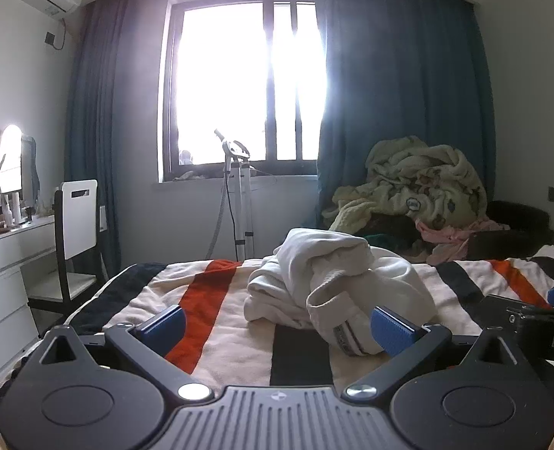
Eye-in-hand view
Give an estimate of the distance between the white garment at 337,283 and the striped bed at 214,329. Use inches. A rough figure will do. Around 9 inches.
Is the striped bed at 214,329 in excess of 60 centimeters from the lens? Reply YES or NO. NO
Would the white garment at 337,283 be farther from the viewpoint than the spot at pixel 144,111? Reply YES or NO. NO
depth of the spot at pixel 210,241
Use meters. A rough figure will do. About 1.82 meters.
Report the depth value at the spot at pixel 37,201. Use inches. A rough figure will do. Its depth is about 52 inches.
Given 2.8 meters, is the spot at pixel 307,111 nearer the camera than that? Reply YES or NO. YES
